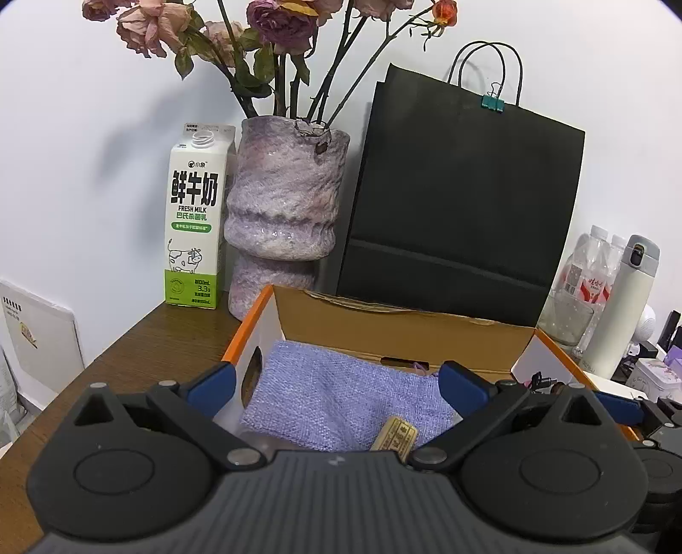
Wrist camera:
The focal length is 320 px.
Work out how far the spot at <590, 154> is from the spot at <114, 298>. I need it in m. Approximately 0.909 m.
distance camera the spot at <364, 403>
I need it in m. Approximately 0.203 m.
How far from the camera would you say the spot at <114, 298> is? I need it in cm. Approximately 51.7 cm.
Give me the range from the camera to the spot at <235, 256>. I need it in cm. Approximately 39.9 cm.
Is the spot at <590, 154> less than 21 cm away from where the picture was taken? No.
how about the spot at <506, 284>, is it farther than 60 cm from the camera No.
